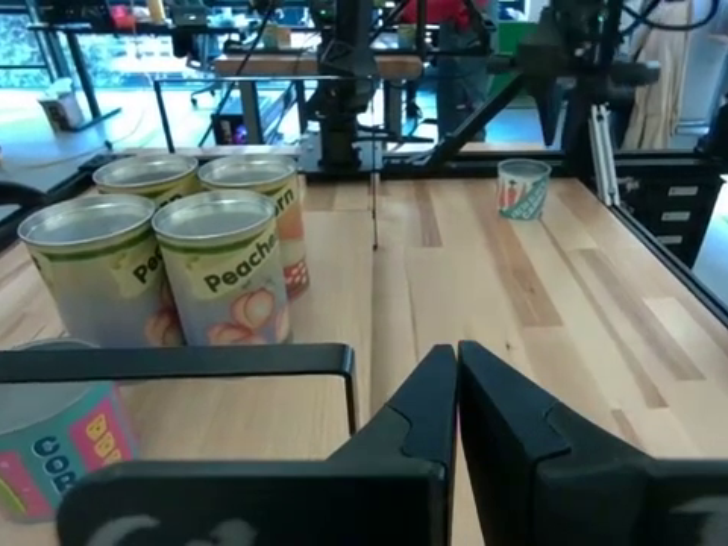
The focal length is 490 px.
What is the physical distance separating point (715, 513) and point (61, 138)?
4.579m

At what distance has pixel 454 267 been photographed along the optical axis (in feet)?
1.688

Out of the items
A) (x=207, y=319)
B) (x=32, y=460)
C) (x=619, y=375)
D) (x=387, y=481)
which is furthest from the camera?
(x=619, y=375)

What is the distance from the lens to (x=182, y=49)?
167.05 inches

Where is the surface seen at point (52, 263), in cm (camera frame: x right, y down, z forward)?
(-16.4, -0.5, 27.3)

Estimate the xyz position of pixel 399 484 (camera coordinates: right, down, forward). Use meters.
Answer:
(0.003, 0.015, 0.035)

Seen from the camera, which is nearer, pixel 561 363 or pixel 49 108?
pixel 561 363

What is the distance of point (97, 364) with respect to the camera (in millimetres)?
124

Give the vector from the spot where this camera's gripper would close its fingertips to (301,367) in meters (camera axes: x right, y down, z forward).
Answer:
(-0.035, 0.003, 0.012)

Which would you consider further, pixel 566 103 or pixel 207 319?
pixel 566 103

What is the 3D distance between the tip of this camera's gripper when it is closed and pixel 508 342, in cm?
31.6

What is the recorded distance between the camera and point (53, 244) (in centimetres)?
26.7

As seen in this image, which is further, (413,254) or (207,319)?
(413,254)

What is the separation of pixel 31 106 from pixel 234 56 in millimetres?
3670

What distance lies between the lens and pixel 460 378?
0.292ft

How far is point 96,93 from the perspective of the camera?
4418mm

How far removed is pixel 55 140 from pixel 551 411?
14.867ft

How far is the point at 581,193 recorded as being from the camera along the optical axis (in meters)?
0.682

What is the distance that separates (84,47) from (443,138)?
4.568m

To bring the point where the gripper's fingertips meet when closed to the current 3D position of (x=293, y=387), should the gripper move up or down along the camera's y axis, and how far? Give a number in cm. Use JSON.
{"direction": "down", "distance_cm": 5.3}

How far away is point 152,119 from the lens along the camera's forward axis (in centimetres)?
431.5

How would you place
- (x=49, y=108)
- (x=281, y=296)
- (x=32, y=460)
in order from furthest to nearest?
(x=49, y=108)
(x=281, y=296)
(x=32, y=460)

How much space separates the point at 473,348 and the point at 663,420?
0.994 ft

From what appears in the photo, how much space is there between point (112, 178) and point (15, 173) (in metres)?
3.536

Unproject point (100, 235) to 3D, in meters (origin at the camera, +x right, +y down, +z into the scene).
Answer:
(-0.146, -0.021, 0.288)

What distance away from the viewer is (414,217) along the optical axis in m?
0.624

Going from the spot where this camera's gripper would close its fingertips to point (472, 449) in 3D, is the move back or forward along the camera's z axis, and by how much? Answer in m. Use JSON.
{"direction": "back", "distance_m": 0.019}
